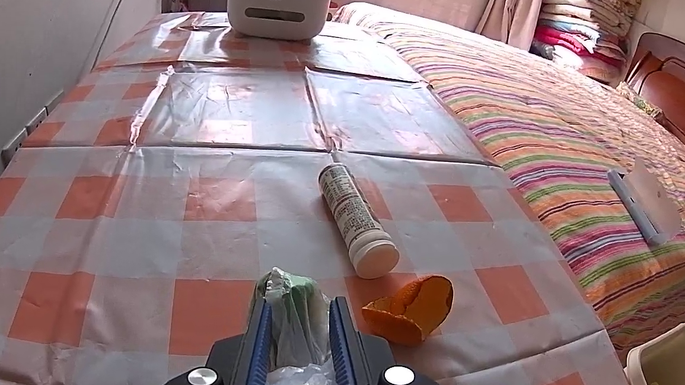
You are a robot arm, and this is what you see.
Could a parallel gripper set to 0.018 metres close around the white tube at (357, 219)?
No.

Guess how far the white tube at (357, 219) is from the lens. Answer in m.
Depth: 0.253 metres.

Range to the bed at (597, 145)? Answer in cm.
54.1 centimetres, roughly.

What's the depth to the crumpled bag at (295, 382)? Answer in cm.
9.6 centimetres from the camera.

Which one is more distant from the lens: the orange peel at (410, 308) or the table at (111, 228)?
The table is further away.

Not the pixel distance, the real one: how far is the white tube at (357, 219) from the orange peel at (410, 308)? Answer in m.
roughly 0.077 metres

